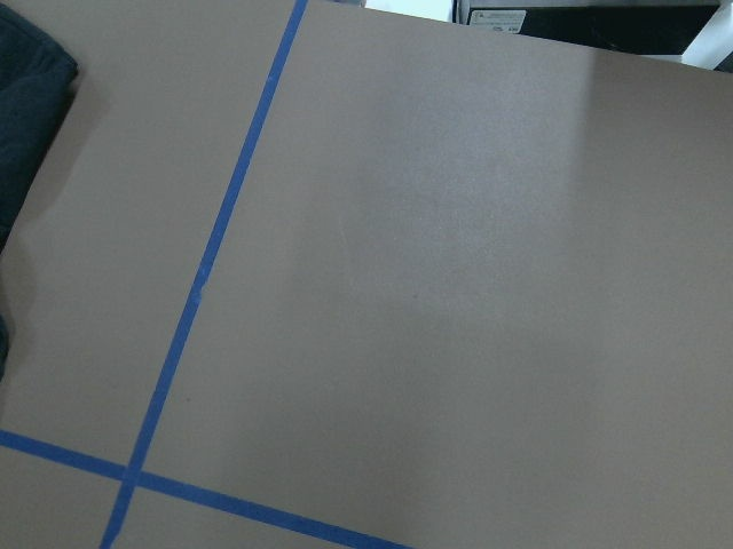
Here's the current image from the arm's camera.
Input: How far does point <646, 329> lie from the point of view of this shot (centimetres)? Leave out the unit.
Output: 37.0
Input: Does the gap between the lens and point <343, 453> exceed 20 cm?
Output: yes
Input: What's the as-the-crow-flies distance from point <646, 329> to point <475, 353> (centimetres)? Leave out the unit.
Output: 12.1
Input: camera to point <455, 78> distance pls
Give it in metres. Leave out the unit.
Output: 0.430
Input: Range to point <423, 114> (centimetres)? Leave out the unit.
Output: 42.2
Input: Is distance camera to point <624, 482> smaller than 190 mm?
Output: no
